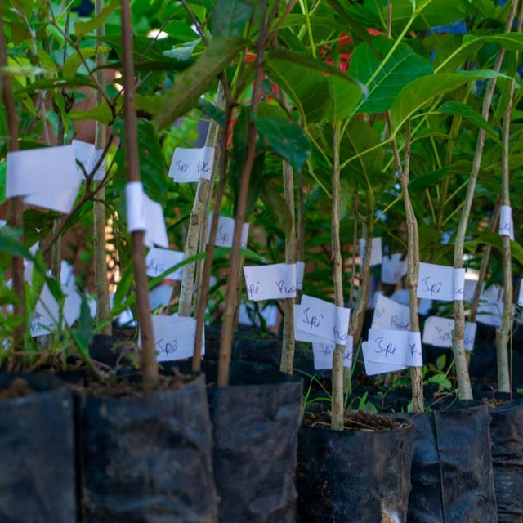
Looking through the camera, the handwritten label tag at <42, 171> is about 100 centimetres away.
Looking through the camera, the plant stem at <338, 289> is about 120 centimetres away.
The vector from the handwritten label tag at <42, 171> to the plant stem at <338, 289> has a length of 34 centimetres.
The physical length of the plant stem at <338, 289> comes to roughly 30 centimetres.
